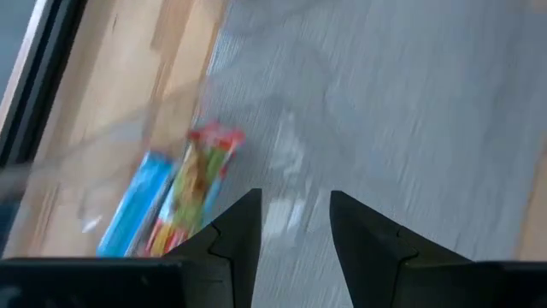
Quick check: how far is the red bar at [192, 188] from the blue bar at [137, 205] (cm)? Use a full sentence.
In the real scene, the red bar at [192, 188] and the blue bar at [137, 205] are separated by 5.2 centimetres, point to point.
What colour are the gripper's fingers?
Black
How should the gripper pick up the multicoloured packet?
Grip it gently across its narrow width so the wrapper isn't crushed or torn.
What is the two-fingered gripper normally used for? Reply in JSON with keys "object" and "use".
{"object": "two-fingered gripper", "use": "grasping and moving objects"}
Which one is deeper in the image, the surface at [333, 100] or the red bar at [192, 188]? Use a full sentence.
Of the red bar at [192, 188] and the surface at [333, 100], the more distant from the viewpoint is the surface at [333, 100].
